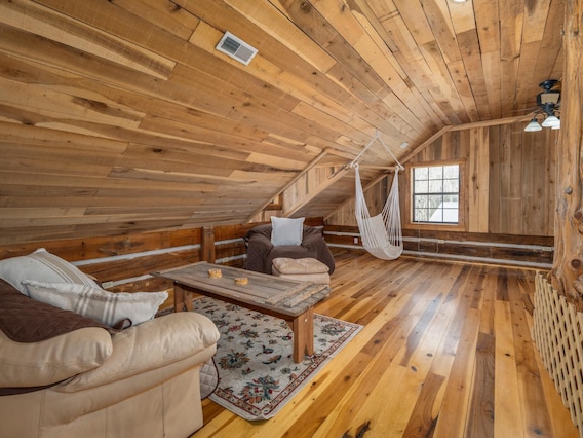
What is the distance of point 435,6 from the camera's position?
1.79m

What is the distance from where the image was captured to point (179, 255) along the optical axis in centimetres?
338

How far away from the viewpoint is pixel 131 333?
3.53 ft

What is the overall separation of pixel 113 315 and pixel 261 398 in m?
0.91

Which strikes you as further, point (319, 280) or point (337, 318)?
point (319, 280)

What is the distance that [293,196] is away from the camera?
4552 millimetres

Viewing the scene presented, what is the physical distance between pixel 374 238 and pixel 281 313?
8.37ft

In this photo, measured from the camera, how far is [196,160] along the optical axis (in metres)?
2.44

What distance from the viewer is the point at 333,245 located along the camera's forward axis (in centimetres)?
600

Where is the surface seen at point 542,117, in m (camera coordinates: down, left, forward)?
(-1.38, -3.43, 4.09)

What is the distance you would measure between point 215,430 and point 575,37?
3.01 meters

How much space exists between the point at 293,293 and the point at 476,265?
3.87 meters

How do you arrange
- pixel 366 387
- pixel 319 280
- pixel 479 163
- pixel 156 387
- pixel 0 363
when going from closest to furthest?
pixel 0 363 < pixel 156 387 < pixel 366 387 < pixel 319 280 < pixel 479 163

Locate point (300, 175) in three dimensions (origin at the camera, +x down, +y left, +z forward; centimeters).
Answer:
(-54, -10, 363)

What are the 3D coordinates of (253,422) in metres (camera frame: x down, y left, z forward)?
(0.99, 0.19, 1.43)

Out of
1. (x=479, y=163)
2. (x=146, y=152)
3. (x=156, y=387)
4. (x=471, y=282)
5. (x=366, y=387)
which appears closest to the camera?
(x=156, y=387)

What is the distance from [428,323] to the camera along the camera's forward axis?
101 inches

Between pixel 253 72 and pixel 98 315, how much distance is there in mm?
1605

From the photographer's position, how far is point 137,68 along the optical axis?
1.50 metres

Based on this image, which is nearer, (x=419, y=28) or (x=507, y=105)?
(x=419, y=28)

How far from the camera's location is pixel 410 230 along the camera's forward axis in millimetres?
5231

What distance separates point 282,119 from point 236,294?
4.83 ft
